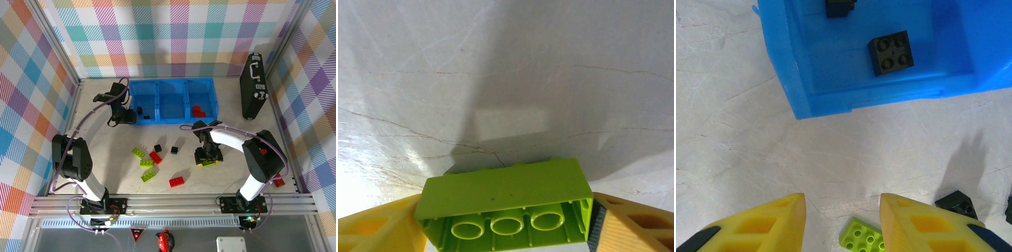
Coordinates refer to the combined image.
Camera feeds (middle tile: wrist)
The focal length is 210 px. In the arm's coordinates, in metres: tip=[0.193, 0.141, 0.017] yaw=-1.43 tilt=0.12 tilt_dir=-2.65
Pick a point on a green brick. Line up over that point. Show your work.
Green brick: pixel (511, 184)
Going straight down, the gripper lands at: (506, 204)
Offset right in the picture ≈ 0.002 m
Offset up in the picture ≈ 0.019 m
Picture right, in the arm's axes = (cos(yaw), sin(yaw)) = (cos(-1.43), sin(-1.43)) = (0.140, -0.990)
Picture up, in the arm's axes = (-sin(yaw), cos(yaw)) = (0.990, 0.140)
Move = offset right * picture right + offset up * picture up = 0.002 * (0.140, -0.990) + 0.019 * (0.990, 0.140) = (0.019, 0.001) m
Target = tip + move = (0.193, 0.141) + (0.019, 0.001) = (0.212, 0.142) m
Distance to move = sqrt(0.019^2 + 0.001^2) = 0.019 m
Lined up to begin with (within 0.02 m)? 0.019 < 0.02, so yes
